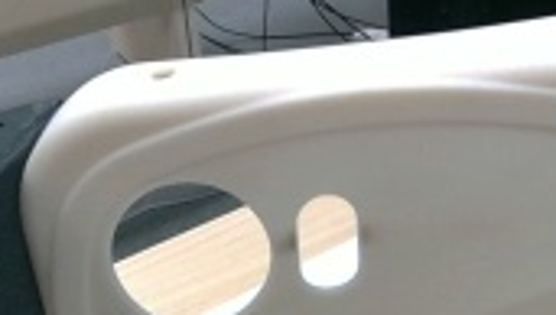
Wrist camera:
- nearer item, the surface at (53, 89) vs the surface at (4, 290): the surface at (4, 290)
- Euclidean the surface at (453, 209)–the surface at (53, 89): 214.7 centimetres
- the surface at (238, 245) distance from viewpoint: 52.3 centimetres
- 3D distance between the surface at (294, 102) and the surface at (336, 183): 1.1 centimetres
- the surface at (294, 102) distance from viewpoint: 7.4 centimetres
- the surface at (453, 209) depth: 8.2 centimetres
